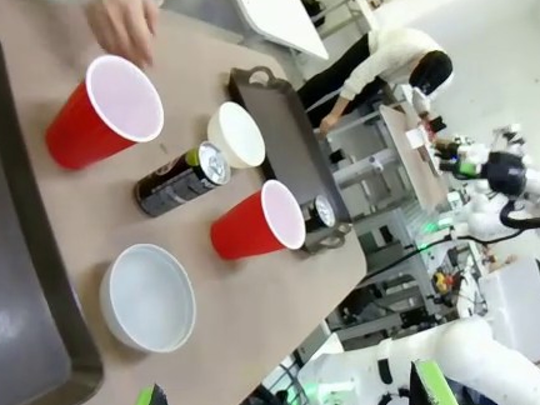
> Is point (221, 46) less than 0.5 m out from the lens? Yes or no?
no
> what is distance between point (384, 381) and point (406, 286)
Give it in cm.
156.2 cm
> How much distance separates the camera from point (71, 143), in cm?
40.5 cm
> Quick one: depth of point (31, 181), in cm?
36.5 cm
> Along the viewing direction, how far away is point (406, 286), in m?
2.423 m
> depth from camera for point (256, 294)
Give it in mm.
667 mm
